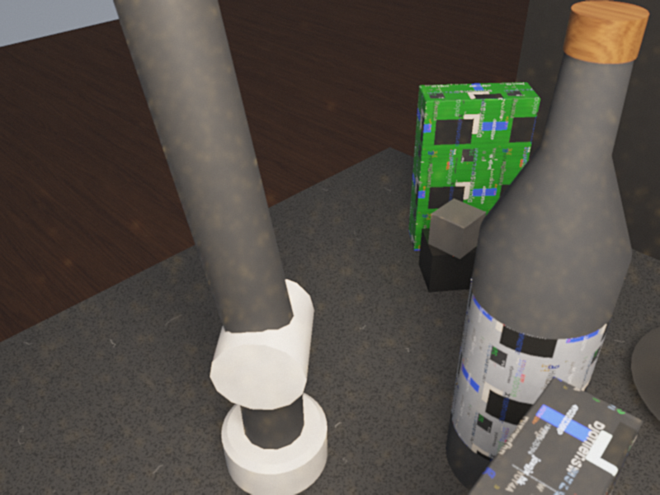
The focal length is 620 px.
the bottle seen at x=549, y=247 depth (from camera) - 29 cm.
the box seen at x=469, y=146 depth estimate - 56 cm.
sensor-to-cube seen at x=455, y=228 distance - 53 cm.
the spot at pixel x=219, y=148 distance from lens - 27 cm.
d(the spot at pixel x=283, y=192, the box seen at x=469, y=146) - 202 cm.
the spot at pixel x=633, y=275 camera distance - 59 cm.
depth reading for the spot at pixel x=283, y=192 - 255 cm.
the spot at pixel x=237, y=175 z-depth - 28 cm.
